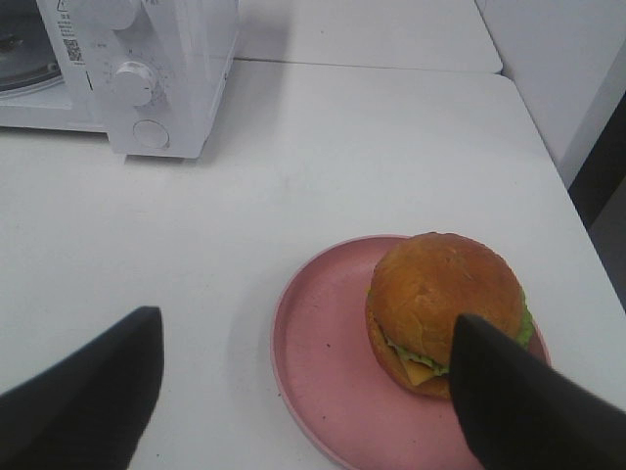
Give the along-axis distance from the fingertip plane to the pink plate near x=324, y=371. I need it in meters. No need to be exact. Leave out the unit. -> 0.20
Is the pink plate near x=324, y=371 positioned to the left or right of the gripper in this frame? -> right
